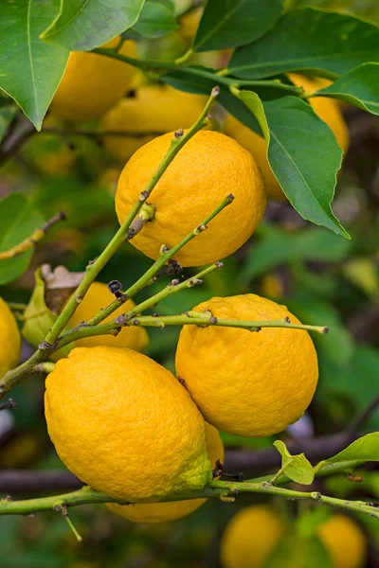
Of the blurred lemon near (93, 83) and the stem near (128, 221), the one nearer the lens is the stem.
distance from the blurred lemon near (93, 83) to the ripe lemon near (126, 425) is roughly 24.8 centimetres
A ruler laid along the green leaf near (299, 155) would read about 8.9 centimetres.
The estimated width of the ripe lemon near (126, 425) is 6.3 centimetres.
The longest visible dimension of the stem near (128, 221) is 13.9 centimetres.
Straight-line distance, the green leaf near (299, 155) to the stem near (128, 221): 11.1 centimetres.
